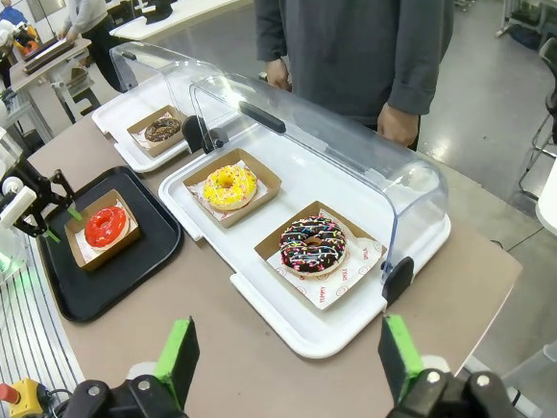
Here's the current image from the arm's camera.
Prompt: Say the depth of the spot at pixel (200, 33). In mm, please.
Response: About 3521 millimeters from the camera.

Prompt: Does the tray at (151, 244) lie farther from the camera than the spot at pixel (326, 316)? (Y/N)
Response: Y.

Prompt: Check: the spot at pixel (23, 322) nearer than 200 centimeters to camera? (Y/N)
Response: Y.

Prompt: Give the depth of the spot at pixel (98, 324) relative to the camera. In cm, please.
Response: The camera is 48.6 centimeters from the spot at pixel (98, 324).

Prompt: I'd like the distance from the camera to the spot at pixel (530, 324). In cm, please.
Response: Roughly 106.8 centimeters.

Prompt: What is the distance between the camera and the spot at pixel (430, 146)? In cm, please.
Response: Roughly 183.4 centimeters.

